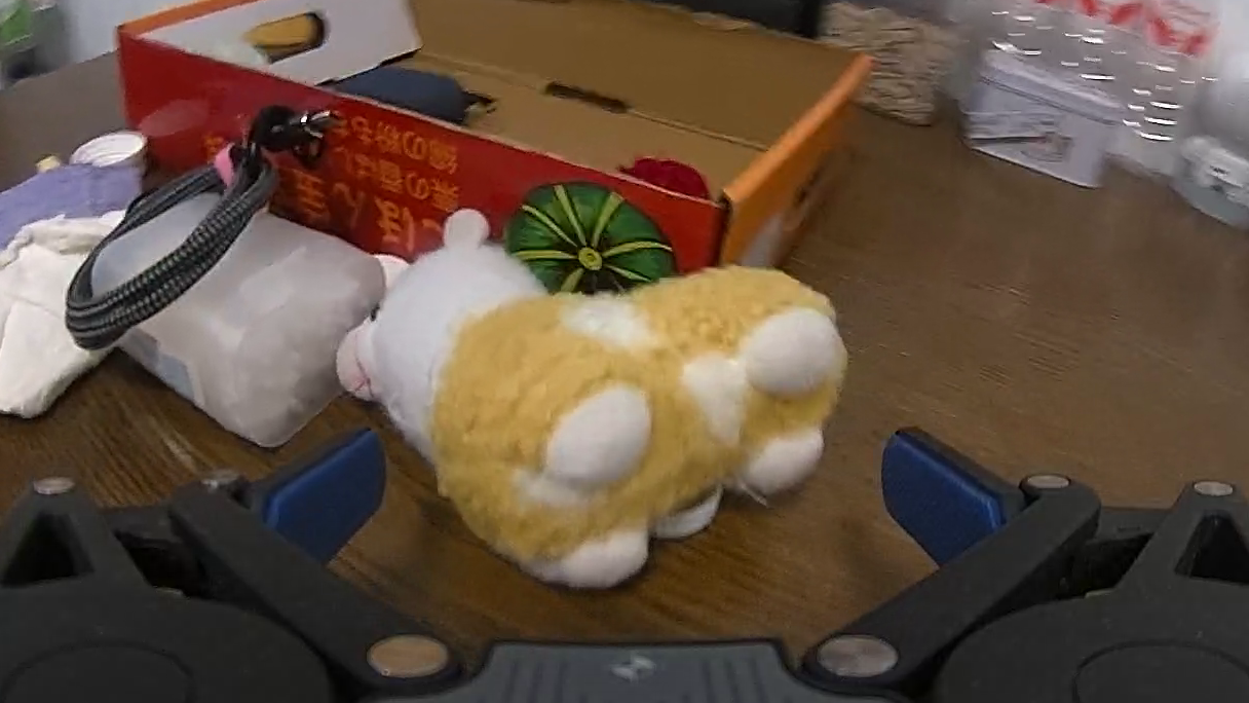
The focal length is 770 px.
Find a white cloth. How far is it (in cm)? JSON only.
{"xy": [9, 352], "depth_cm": 19.0}
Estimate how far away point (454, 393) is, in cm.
15.6
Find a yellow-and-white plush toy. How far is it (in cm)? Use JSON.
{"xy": [580, 431], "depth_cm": 14.2}
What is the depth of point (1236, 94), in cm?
44.0
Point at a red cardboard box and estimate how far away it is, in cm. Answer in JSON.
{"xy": [592, 82], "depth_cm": 46.7}
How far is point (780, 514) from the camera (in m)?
0.21
